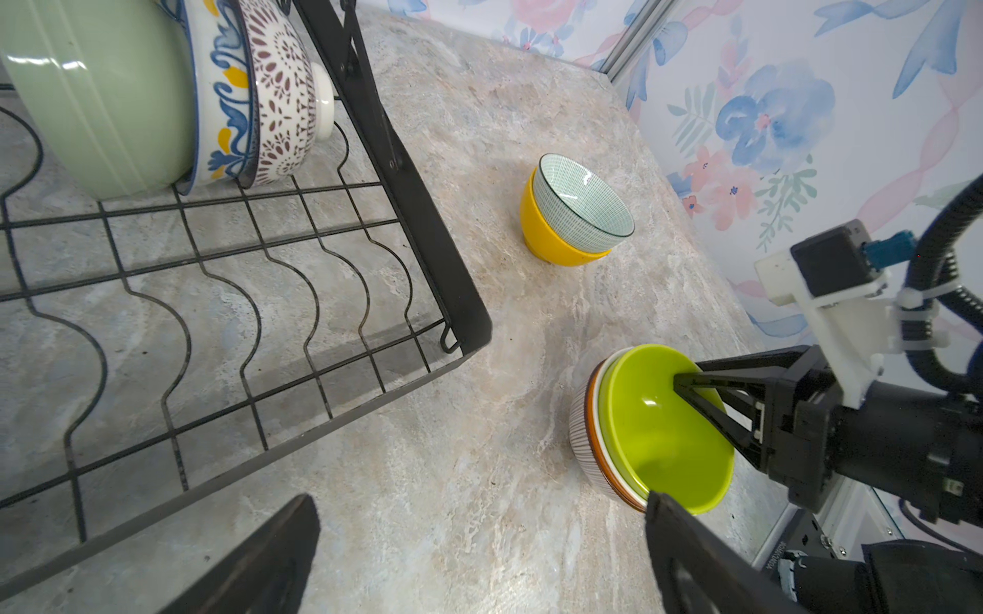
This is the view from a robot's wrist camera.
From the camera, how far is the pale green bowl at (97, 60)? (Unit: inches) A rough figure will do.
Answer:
6 inches
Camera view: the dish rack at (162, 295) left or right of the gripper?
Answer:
left
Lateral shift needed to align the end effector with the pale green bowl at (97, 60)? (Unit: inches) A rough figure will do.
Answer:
left: 6 inches
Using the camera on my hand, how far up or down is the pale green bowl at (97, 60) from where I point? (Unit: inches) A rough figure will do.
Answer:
up: 4 inches
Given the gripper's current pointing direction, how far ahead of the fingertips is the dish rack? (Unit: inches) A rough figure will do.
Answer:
5 inches
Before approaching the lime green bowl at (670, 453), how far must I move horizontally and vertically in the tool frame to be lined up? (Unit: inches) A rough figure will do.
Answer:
right: 6 inches; down: 5 inches
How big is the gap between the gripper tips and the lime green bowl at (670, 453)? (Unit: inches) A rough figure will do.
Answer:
10 inches
